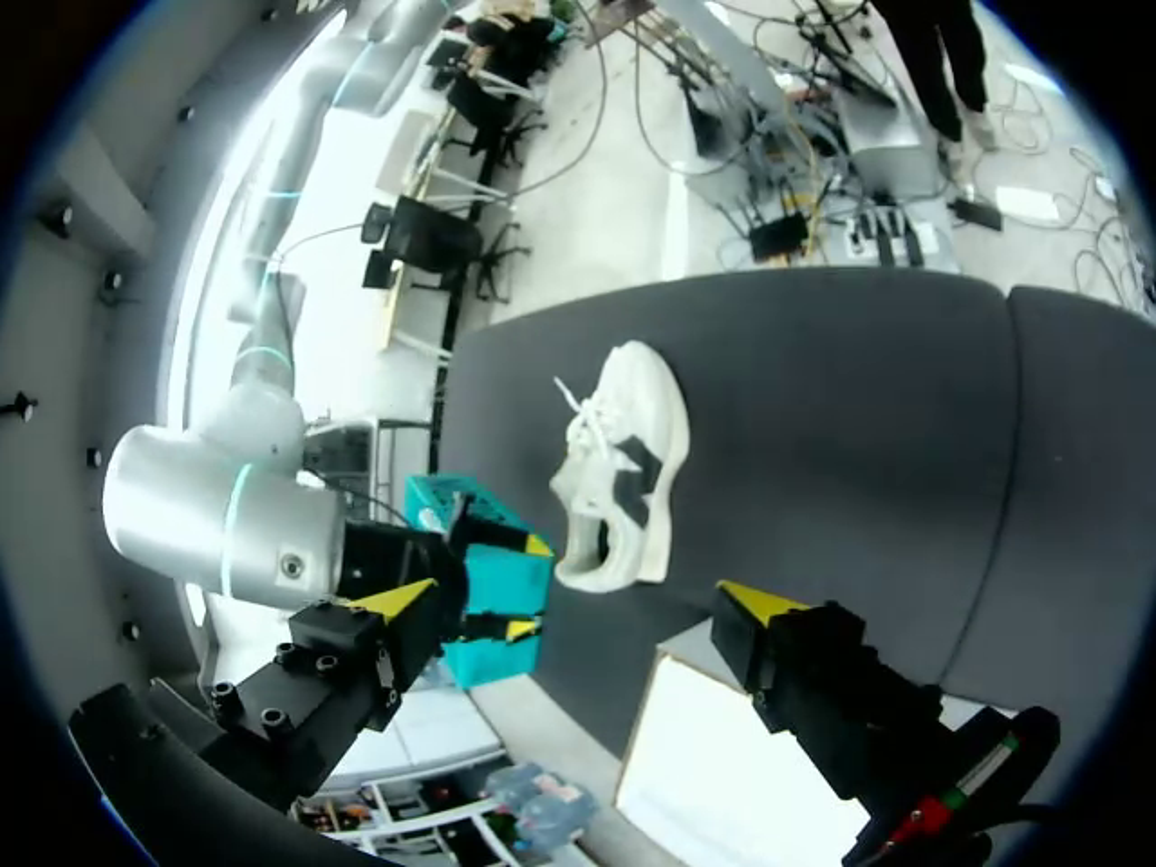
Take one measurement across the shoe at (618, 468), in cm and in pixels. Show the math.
Physical span ≈ 27.3 cm
Edges: (613, 589), (625, 344)
Span in the image = √((625 − 613)² + (589 − 344)²) = 245 px
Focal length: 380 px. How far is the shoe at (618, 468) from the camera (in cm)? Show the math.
Distance from the camera = focal length × physical span / span in the image = 380 × 27.3 / 245 = 42.3 cm
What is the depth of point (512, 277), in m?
2.462
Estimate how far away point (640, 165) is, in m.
1.555
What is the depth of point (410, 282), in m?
2.645
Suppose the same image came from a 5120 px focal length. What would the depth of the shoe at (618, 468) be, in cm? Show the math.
Distance from the camera = focal length × physical span / span in the image = 5120 × 27.3 / 245 = 570.5 cm
